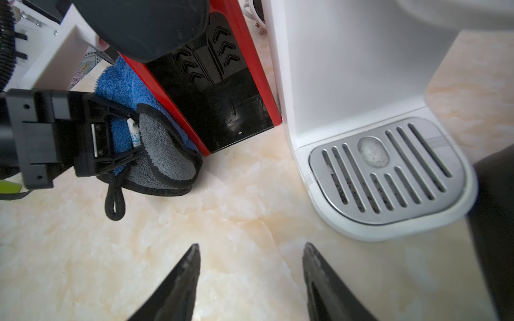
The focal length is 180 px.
hand lined up w/ the red machine seen at (222, 111) to within 1 inch?
1. No
2. Yes
Answer:
1. No
hand lined up w/ the cloth seen at (166, 155) to within 1 inch?
1. No
2. Yes
Answer:
1. No
hand lined up w/ the white machine seen at (348, 83) to within 2 inches?
1. Yes
2. No
Answer:
2. No
What is the depth gap between the gripper fingertips and the cloth seen at (166, 155), along the approach direction only?
1. 7 inches
2. 3 inches
3. 1 inch
4. 2 inches
Answer:
2. 3 inches
How much more forward travel do the fingers need to be level with the red machine seen at (222, 111)?
1. 11 inches
2. 3 inches
3. 6 inches
Answer:
3. 6 inches
how far do I still have to push forward to be even with the white machine seen at (348, 83)
1. 6 inches
2. 1 inch
3. 3 inches
4. 2 inches
Answer:
3. 3 inches
